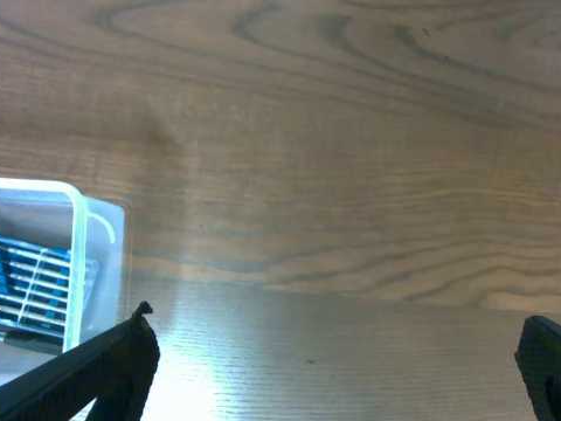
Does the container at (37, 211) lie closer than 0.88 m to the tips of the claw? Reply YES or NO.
YES
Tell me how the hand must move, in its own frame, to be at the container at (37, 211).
left by 0.279 m, then down by 0.077 m, then forward by 0.245 m
